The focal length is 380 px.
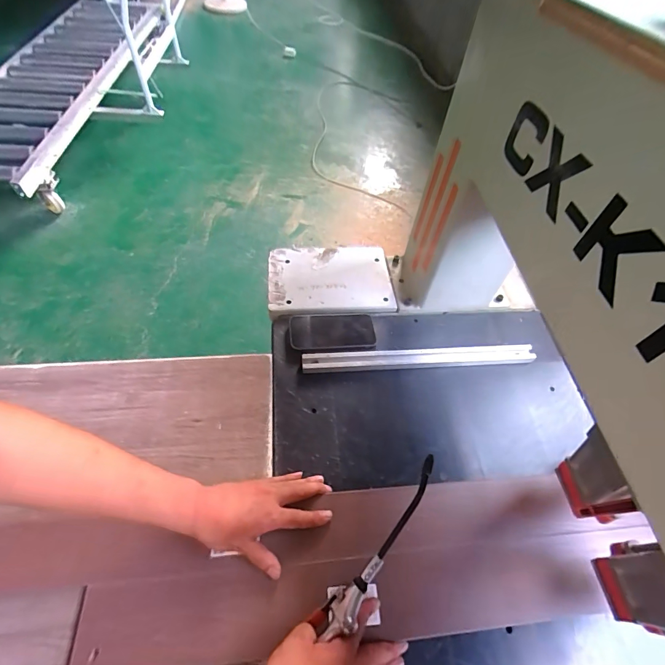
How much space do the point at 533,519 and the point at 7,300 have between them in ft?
6.779

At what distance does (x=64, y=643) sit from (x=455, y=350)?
671mm

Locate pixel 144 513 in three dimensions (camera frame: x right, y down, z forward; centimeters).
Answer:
(-20.9, 20.1, 41.8)

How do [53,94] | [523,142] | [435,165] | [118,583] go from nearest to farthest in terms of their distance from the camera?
[523,142] → [118,583] → [435,165] → [53,94]

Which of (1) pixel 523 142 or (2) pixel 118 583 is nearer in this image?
(1) pixel 523 142

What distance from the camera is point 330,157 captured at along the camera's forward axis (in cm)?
244.4

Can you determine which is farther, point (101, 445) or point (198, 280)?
point (198, 280)

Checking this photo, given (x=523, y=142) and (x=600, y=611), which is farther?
(x=600, y=611)

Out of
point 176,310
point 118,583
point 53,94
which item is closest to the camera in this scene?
point 118,583

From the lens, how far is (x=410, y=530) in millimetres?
498

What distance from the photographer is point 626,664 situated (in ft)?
1.495

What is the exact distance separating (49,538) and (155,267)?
1.458 metres

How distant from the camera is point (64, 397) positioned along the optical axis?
594 millimetres

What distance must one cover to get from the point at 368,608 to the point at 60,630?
358 mm

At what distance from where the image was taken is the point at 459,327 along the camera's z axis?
2.350 feet

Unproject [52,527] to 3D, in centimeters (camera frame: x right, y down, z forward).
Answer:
(-34.8, 24.2, 46.7)

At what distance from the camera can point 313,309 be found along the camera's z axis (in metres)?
0.710

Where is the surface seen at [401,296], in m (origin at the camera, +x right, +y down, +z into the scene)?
(0.140, -0.073, 0.767)

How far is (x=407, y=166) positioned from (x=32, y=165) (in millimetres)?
1950

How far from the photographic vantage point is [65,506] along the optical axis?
390mm

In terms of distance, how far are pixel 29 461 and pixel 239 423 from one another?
266mm

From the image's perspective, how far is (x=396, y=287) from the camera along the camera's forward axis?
0.788 m

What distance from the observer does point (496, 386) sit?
0.661 metres
